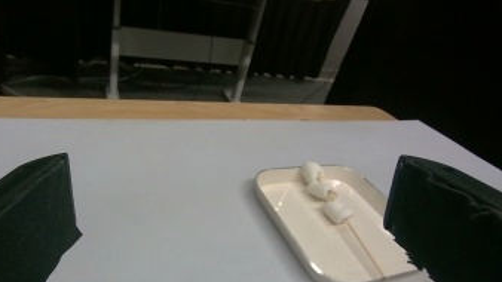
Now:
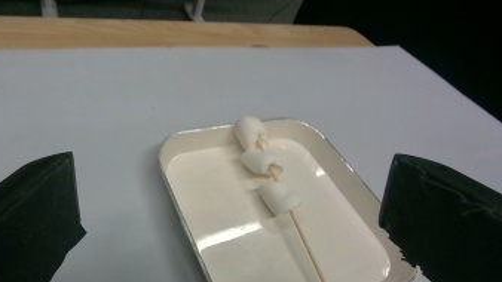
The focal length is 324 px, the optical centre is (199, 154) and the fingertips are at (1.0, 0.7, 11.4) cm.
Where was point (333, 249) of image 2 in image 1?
[379, 247]
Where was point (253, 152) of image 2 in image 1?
[315, 183]
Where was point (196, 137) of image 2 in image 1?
[277, 173]
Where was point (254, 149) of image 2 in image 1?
[316, 182]
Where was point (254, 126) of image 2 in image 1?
[315, 168]
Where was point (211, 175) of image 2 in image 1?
[288, 199]
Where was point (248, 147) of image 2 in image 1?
[312, 181]
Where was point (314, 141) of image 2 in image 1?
[356, 181]
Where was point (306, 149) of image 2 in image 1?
[350, 186]
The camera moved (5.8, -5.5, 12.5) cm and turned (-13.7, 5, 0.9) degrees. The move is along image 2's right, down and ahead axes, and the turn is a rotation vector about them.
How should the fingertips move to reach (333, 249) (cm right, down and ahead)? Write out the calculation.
In image 1: (379, 247)
Lens distortion: small
With the camera's turn undone = (379, 247) rotated by (13.7, -5, -0.9) degrees = (339, 163)
Shift in y = 163 − 249 = -86 px
Pixels from centre = 163 − 154 = 9 px
Depth = (focal length × move down − pixels from centre × move ahead) / shift = (324 × (-5.5) − 9 × 12.5) / (-86) = (-1782 − 112.5) / (-86) = -1894.5 / (-86) = 22.0 cm
Right of the camera = (x − centre x) × depth / focal length = (333 − 199) × 22.0 / 324 = 9.1 cm
Down from the camera = (y − centre y) × depth / focal length = (249 − 154) × 22.0 / 324 = 6.5 cm
From the fingertips = (right, down, depth) − fingertips = (9.1, 6.5, 22.0) − (1.0, 0.7, 11.4) = (8.1, 5.8, 10.6) cm
Would the fingertips close on that exact spot? no
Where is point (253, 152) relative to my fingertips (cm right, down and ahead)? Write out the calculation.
In image 1: (315, 183)
Lens distortion: small
With the camera's turn undone = (315, 183) rotated by (13.7, -5, -0.9) degrees = (284, 104)
Shift in y = 104 − 152 = -48 px
Pixels from centre = 104 − 154 = -50 px
Depth = (focal length × move down − pixels from centre × move ahead) / shift = (324 × (-5.5) − (-50) × 12.5) / (-48) = (-1782 − (-625)) / (-48) = -1157 / (-48) = 24.1 cm
Right of the camera = (x − centre x) × depth / focal length = (253 − 199) × 24.1 / 324 = 4.0 cm
Down from the camera = (y − centre y) × depth / focal length = (152 − 154) × 24.1 / 324 = -0.1 cm
From the fingertips = (right, down, depth) − fingertips = (4.0, -0.1, 24.1) − (1.0, 0.7, 11.4) = (3.0, -0.8, 12.7) cm
Would the fingertips close on that exact spot? no
